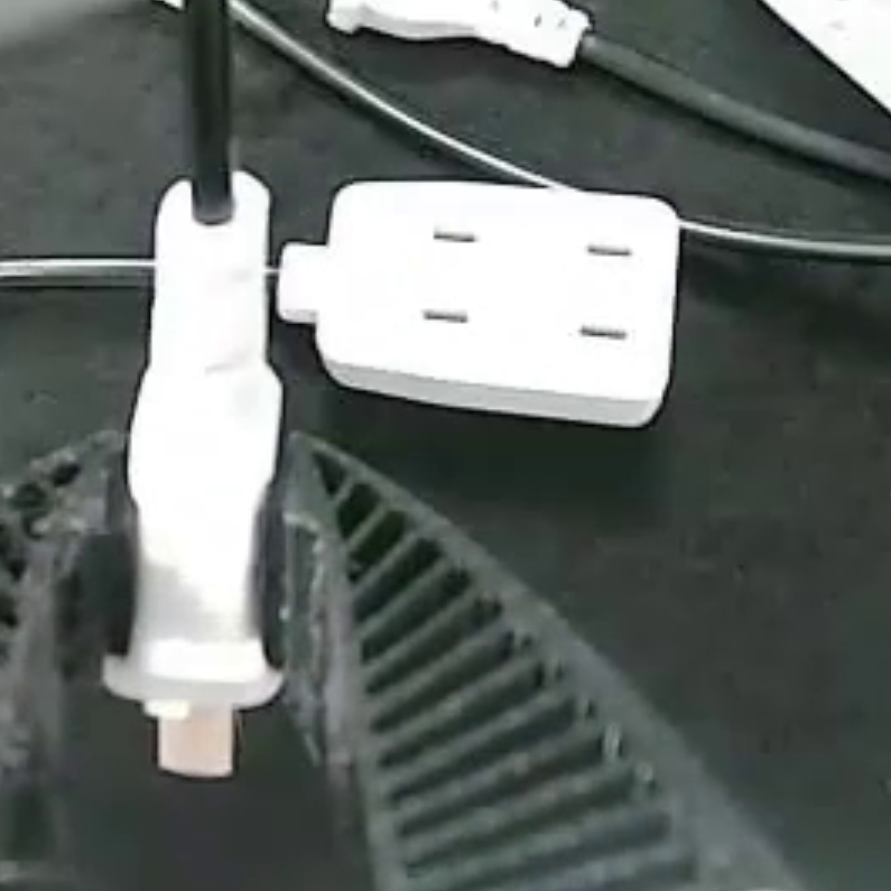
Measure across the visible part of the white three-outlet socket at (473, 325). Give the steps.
Real span ≈ 3.2 cm
Edges: (464, 409), (490, 182)
Span in the image = √((490 − 464)² + (409 − 182)²) = 228 px
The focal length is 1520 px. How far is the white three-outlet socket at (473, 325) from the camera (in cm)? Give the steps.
Distance from the camera = focal length × real span ÷ span in the image = 1520 × 3.2 ÷ 228 = 21.3 cm
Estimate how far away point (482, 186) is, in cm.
23.5
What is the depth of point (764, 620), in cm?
21.4
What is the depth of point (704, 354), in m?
0.225
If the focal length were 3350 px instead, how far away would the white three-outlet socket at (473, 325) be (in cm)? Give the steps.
Distance from the camera = focal length × real span ÷ span in the image = 3350 × 3.2 ÷ 228 = 47.0 cm
